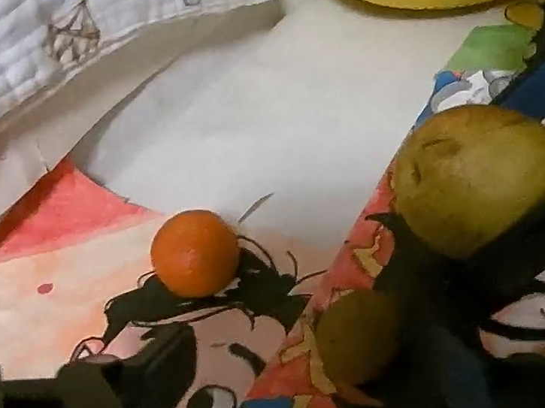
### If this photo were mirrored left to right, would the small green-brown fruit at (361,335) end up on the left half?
yes

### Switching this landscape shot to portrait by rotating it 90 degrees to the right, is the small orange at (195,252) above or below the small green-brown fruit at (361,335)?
above

